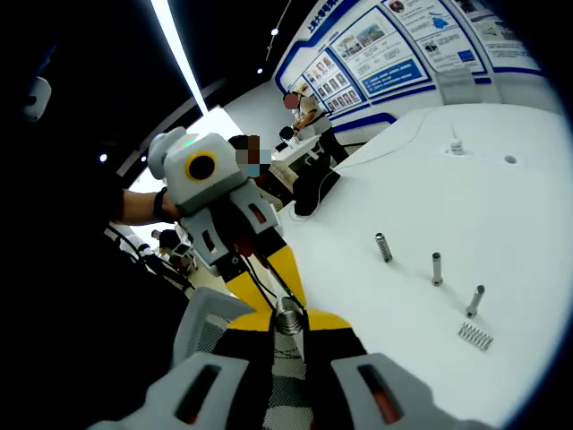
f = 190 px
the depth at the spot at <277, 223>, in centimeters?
16.1 centimeters

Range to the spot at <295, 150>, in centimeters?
205.6 centimeters

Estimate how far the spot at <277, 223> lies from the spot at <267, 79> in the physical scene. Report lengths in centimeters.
529.6 centimeters

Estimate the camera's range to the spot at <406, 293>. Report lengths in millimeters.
215 millimeters

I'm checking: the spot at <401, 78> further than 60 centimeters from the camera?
yes

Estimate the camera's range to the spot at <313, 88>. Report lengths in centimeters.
298.4 centimeters

